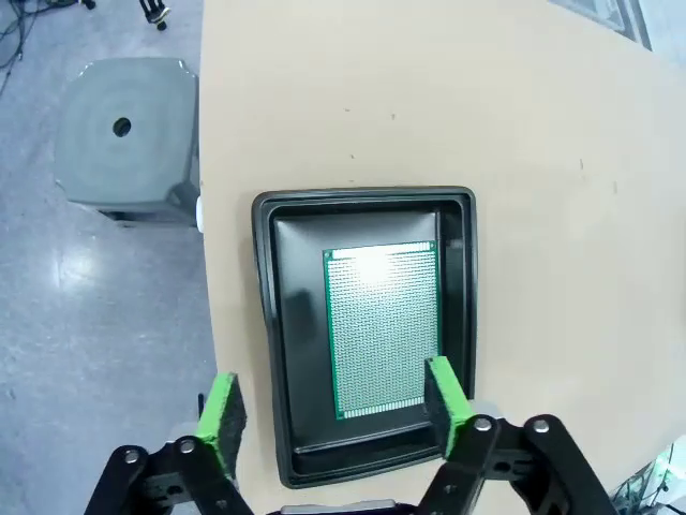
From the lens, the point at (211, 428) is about 106 mm away.
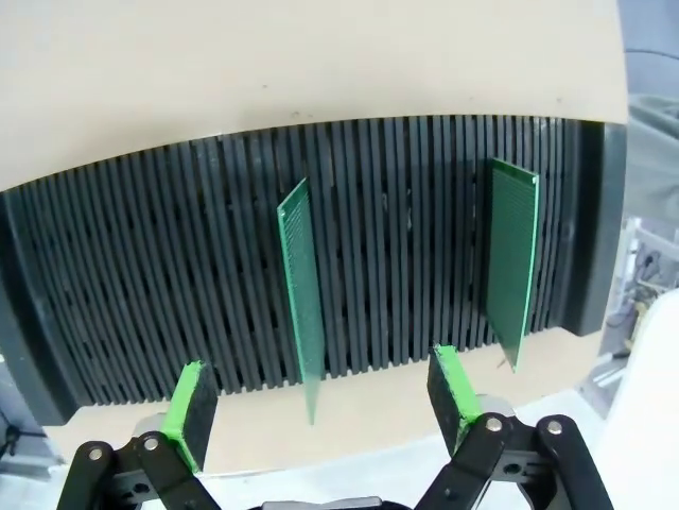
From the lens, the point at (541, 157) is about 243 mm away.
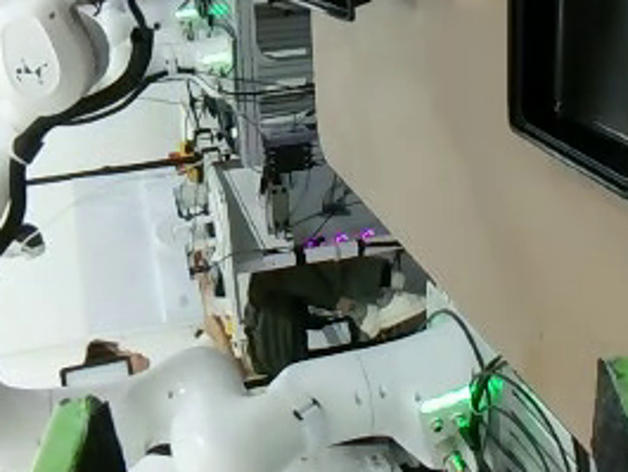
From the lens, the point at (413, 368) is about 1060 mm away.
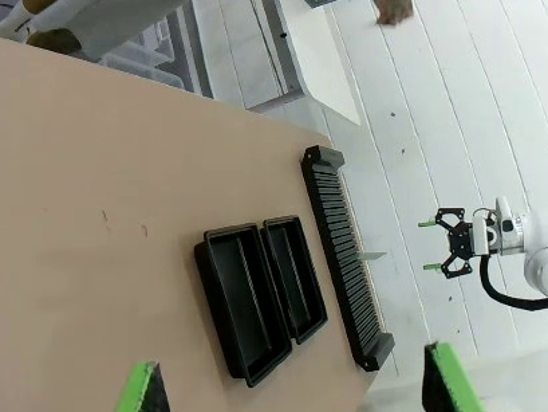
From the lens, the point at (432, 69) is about 1969 mm away.
